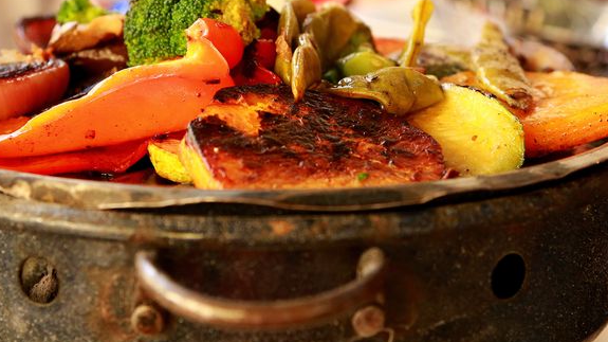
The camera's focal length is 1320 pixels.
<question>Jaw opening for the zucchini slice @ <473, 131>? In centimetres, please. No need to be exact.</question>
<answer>4</answer>
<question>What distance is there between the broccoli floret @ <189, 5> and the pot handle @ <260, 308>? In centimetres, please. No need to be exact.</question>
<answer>16</answer>
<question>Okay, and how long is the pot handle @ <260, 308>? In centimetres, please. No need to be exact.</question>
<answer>7</answer>
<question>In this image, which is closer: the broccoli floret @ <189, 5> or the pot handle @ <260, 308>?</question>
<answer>pot handle</answer>
